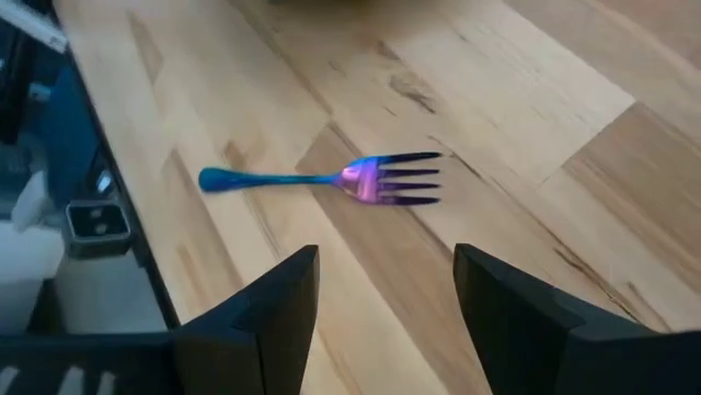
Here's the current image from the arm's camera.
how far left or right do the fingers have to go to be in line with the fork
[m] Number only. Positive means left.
0.010
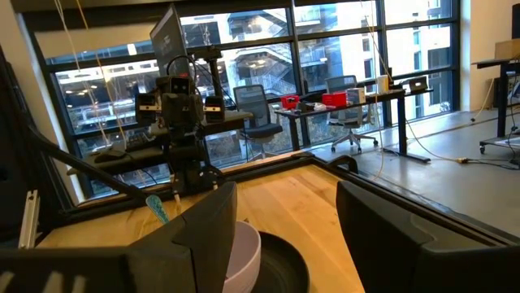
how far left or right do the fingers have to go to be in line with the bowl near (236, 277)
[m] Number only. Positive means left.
0.041
